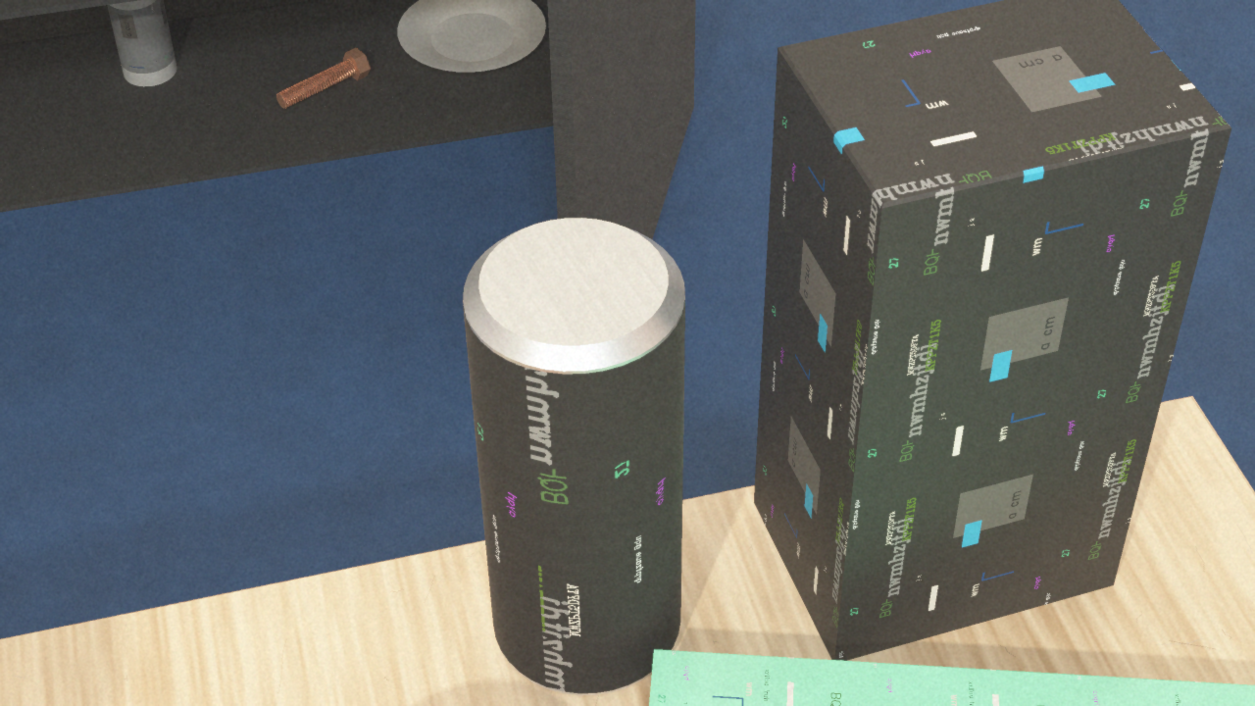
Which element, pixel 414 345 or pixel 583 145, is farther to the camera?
pixel 414 345

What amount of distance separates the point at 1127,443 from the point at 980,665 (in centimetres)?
7.7

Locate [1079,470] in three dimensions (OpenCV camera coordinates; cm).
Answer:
(12.0, 3.1, 52.6)

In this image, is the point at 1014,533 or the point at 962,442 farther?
the point at 1014,533

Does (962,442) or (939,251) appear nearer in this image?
(939,251)

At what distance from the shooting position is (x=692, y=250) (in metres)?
1.70

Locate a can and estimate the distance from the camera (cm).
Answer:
(579, 448), 47.1 cm

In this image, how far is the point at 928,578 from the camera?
1.764ft

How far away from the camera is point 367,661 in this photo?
55.5cm

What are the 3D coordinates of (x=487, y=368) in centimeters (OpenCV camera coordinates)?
(-3.3, 0.4, 46.5)

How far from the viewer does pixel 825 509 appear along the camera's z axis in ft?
1.73

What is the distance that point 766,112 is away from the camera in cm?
183.8

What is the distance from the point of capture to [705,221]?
1.73 m

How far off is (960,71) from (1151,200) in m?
0.05

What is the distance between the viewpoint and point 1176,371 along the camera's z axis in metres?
1.59

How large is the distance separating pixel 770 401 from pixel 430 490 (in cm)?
97.9

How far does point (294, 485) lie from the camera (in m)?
1.51

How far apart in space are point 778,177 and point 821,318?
0.123 ft
